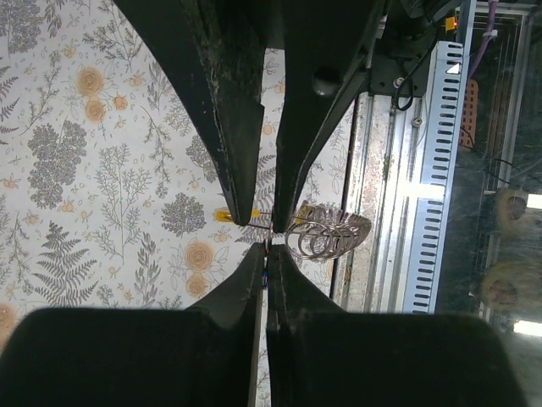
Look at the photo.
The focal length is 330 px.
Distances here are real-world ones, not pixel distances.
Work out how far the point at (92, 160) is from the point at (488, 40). Straight line: 0.546 m.
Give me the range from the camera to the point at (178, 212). Estimated at 0.450 m.
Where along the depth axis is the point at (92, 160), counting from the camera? The depth is 0.460 m.
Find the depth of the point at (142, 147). The depth is 0.453 m.
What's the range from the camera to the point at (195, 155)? Looks like 0.446 m.
